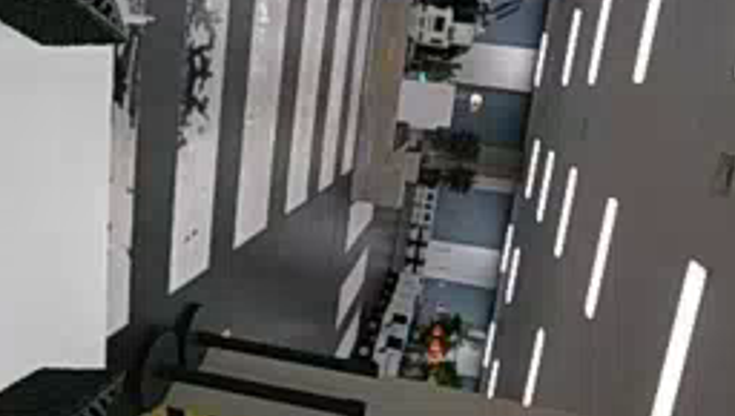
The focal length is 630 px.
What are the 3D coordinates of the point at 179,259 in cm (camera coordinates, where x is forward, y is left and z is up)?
(265.6, 81.1, -22.3)

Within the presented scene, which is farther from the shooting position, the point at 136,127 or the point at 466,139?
the point at 466,139

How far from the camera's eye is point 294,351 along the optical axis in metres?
2.858

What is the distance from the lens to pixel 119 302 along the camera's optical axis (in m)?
2.198

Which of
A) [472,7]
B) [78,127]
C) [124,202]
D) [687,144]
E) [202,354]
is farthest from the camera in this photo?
[472,7]

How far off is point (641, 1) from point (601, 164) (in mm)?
1767

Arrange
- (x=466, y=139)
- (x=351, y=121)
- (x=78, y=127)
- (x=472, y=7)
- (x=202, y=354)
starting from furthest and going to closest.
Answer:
1. (x=466, y=139)
2. (x=472, y=7)
3. (x=351, y=121)
4. (x=202, y=354)
5. (x=78, y=127)

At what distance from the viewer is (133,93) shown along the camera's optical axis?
2.053m

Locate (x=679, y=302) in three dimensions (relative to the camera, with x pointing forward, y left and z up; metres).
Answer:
(4.207, -2.075, -0.634)

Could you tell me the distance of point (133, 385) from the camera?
2.401 m

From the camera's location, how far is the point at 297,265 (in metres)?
4.781

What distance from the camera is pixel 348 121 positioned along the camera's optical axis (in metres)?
5.955

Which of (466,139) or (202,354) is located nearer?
(202,354)

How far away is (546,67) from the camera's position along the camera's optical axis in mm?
11314

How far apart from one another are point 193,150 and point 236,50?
23.39 inches

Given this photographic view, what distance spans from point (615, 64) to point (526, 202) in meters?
4.642

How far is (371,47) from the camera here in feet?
21.195

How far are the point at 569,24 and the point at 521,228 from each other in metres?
3.691

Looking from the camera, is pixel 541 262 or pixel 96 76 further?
pixel 541 262

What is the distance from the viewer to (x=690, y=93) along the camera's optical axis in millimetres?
4684

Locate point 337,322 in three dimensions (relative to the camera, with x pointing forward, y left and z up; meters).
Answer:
(7.393, 0.365, -1.364)

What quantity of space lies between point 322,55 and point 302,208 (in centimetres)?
113.3

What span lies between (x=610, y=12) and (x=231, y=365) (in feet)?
22.339
